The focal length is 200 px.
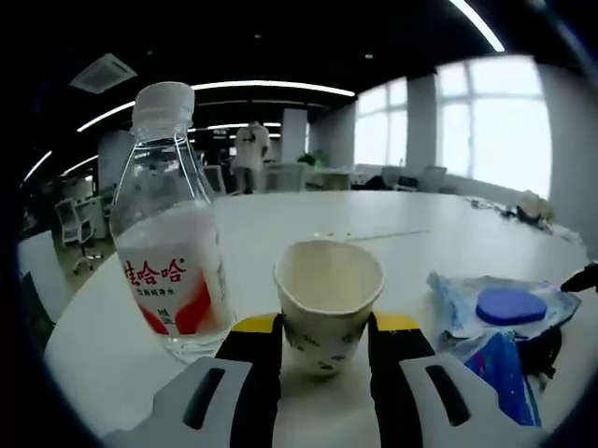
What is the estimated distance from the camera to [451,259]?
0.290 m

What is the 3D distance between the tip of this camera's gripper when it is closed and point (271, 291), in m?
0.104

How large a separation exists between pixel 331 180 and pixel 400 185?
4.529 ft

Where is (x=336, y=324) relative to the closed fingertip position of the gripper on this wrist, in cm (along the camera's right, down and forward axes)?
(1.1, -0.8, -4.1)

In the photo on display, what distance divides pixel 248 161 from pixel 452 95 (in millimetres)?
2932

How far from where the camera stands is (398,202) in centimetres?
76.5

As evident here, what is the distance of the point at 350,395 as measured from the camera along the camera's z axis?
9.8 cm

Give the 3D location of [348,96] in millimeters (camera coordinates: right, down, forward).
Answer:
(740, -3342, 4114)

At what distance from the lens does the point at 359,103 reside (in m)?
3.867

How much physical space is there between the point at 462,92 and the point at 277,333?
3123 mm

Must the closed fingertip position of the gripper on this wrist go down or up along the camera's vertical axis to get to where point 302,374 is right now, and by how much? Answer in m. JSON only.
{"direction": "down", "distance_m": 0.053}

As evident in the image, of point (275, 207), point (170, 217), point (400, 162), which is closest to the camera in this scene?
point (170, 217)

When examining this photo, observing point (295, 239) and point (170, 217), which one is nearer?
point (170, 217)

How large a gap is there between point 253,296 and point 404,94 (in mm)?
3784

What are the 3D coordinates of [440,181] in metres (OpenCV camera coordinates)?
(1.279, -0.516, 1.776)

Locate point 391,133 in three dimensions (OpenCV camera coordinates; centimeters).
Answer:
(131.8, -177.5, 318.3)

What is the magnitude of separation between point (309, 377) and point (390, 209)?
588 mm

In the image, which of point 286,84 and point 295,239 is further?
point 286,84

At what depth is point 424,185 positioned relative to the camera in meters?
2.035

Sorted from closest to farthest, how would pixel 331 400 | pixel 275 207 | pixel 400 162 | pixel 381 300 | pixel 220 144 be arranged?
1. pixel 331 400
2. pixel 381 300
3. pixel 275 207
4. pixel 220 144
5. pixel 400 162

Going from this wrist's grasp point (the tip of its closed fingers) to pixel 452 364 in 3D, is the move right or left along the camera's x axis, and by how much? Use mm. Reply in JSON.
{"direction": "right", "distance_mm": 51}

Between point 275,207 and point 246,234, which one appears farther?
point 275,207

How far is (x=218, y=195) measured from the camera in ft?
6.242

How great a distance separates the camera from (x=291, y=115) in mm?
4976

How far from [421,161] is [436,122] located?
2.207 ft

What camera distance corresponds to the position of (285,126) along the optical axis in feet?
16.476

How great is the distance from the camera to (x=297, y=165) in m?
2.020
